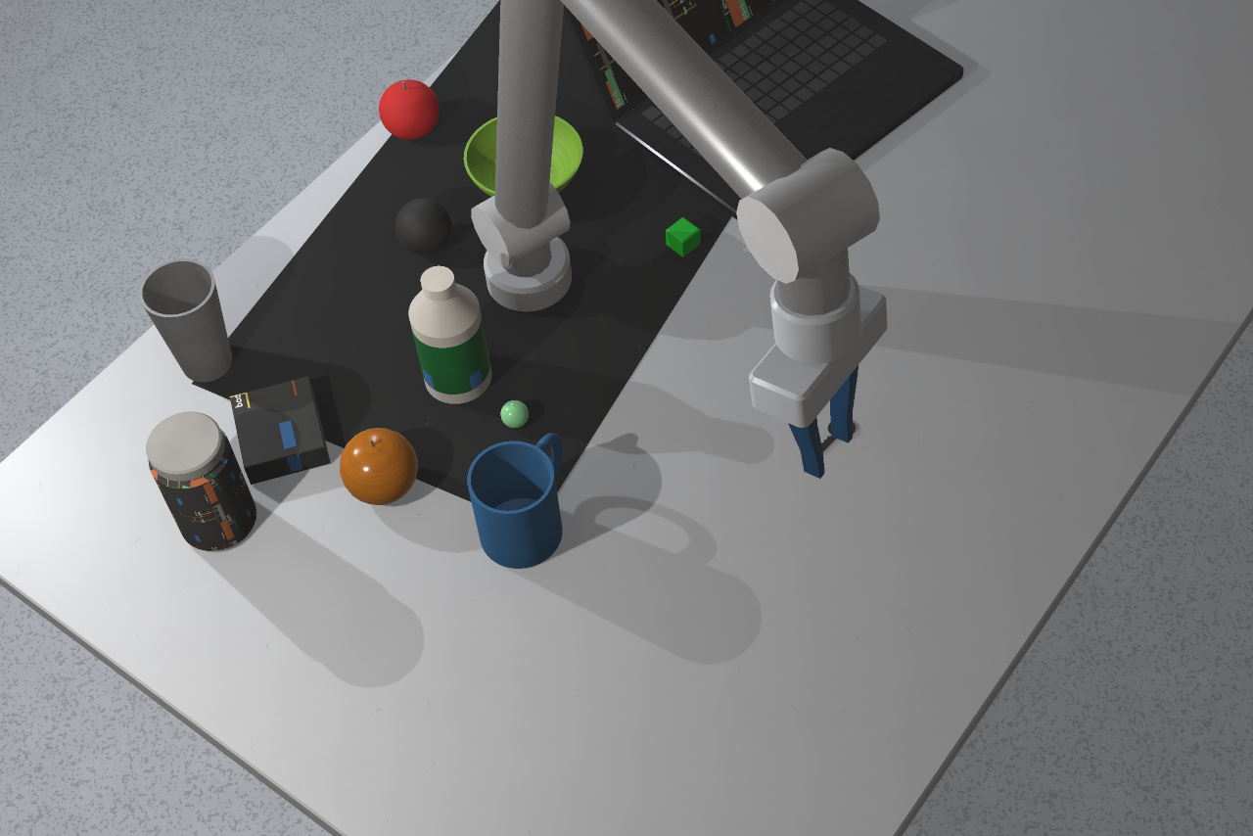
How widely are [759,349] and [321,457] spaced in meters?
0.425

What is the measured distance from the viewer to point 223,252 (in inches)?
102.11

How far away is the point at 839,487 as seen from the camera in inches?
61.41

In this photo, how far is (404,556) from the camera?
1540 millimetres

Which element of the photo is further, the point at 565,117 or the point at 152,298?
the point at 565,117

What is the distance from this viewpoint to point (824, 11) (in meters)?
1.904

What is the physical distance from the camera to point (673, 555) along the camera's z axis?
1527 mm

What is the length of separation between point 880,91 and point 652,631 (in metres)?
0.679

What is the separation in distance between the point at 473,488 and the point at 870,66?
0.693m

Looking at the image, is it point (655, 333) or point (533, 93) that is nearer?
point (533, 93)

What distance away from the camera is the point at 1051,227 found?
5.662 ft

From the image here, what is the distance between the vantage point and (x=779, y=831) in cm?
137.4

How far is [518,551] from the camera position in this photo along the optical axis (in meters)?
1.502

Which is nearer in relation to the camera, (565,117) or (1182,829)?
(565,117)

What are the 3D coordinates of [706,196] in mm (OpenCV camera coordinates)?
(82, -227, 1767)

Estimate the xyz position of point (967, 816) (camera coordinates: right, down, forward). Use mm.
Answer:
(400, 467, 2023)

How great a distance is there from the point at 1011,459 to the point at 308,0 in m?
1.774
